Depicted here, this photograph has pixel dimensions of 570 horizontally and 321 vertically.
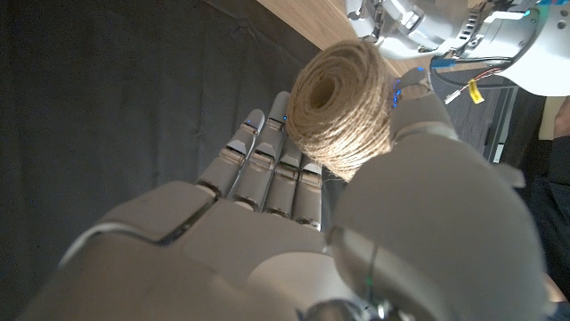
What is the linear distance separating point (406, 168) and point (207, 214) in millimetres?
64

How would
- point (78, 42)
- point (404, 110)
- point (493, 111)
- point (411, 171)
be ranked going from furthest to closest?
point (493, 111)
point (78, 42)
point (404, 110)
point (411, 171)

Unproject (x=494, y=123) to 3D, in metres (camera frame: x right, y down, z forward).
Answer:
(1.564, -0.309, 1.501)

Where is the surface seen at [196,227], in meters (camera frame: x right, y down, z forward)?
(-0.029, 0.018, 0.063)

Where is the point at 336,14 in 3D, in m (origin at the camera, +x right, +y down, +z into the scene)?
(0.130, -0.383, 0.538)

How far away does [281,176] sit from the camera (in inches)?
4.73

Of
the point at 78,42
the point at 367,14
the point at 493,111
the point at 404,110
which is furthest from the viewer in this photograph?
the point at 493,111

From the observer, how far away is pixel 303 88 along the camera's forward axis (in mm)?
121

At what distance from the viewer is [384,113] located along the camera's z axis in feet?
0.32

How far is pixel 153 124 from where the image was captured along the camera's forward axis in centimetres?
44.5

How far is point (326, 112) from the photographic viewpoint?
0.11 metres

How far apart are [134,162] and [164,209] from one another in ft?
1.57

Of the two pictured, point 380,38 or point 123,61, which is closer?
point 380,38

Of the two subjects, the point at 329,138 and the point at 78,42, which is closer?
the point at 329,138

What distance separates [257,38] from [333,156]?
561mm

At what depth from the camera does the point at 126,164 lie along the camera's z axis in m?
0.43

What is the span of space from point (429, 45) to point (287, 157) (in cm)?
23.7

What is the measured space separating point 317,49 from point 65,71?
25.55 inches

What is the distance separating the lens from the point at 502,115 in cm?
144.4

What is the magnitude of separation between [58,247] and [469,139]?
7.360ft

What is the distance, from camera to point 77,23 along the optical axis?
358mm

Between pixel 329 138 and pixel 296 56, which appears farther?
pixel 296 56

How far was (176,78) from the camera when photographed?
45.5 centimetres
